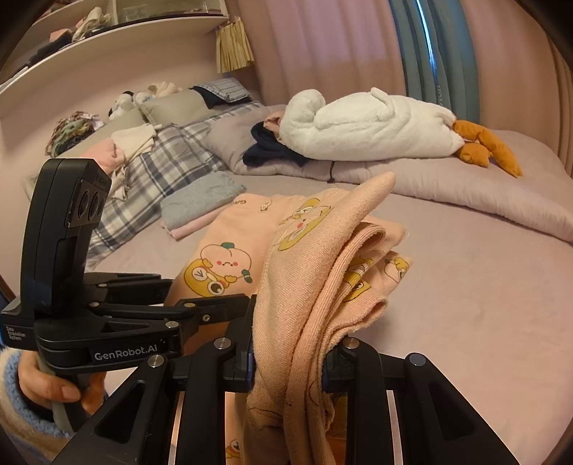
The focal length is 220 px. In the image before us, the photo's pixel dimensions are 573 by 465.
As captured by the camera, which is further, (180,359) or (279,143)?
(279,143)

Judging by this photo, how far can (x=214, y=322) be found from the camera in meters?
0.12

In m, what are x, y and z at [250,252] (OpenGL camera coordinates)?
(-0.027, -0.015, -0.164)

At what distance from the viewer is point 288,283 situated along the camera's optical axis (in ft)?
0.26

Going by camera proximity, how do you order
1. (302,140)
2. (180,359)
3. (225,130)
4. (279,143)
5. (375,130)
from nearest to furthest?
(180,359) → (375,130) → (302,140) → (279,143) → (225,130)

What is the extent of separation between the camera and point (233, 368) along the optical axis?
66mm

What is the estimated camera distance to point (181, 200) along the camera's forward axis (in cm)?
60.2

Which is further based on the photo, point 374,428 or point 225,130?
point 225,130

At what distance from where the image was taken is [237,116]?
2.937 ft

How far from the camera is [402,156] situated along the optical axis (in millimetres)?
498

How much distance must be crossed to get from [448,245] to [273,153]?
1.829 feet

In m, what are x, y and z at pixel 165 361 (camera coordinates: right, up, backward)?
(-0.043, -0.045, -0.062)

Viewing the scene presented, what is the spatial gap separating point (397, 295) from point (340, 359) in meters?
0.26

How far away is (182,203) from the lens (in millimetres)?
591

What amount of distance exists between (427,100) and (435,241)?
3.103 ft

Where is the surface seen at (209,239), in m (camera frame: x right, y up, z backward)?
(-0.060, -0.005, -0.167)

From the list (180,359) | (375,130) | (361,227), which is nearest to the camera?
(180,359)

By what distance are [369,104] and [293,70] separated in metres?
1.00

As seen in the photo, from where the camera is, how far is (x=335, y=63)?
39.94 inches

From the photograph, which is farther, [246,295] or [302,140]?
[302,140]

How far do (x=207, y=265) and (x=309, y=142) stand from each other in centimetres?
48.6

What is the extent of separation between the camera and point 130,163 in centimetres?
67.2

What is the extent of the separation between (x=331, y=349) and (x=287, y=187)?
60.1cm
